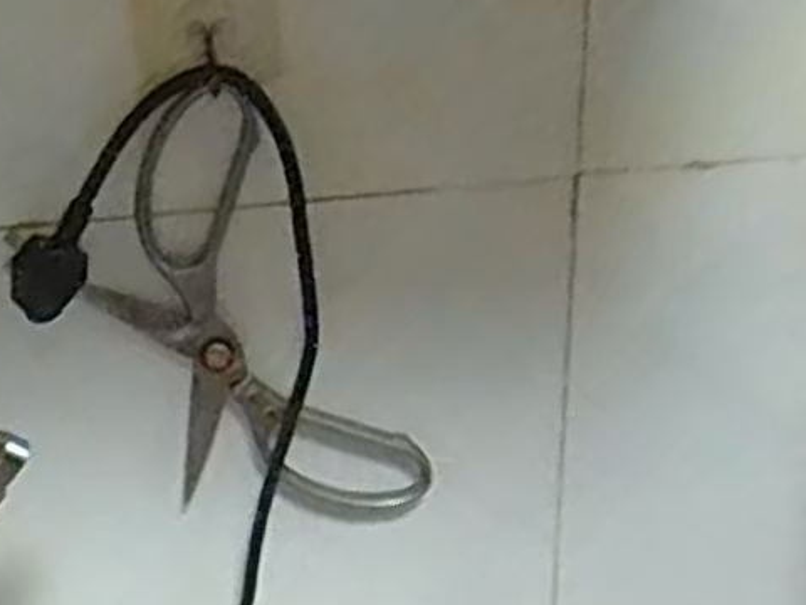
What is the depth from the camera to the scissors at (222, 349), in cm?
57.1
